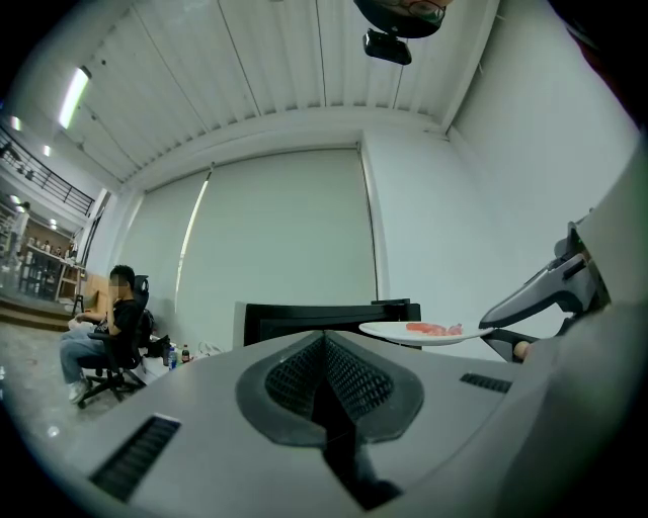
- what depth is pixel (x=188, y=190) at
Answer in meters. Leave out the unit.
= 1.547
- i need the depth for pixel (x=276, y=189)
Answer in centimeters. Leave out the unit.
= 135.8
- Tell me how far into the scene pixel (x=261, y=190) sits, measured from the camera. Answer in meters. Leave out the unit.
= 1.379
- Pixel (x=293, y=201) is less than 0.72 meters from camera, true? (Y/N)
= N
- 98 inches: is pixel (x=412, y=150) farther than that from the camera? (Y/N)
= N
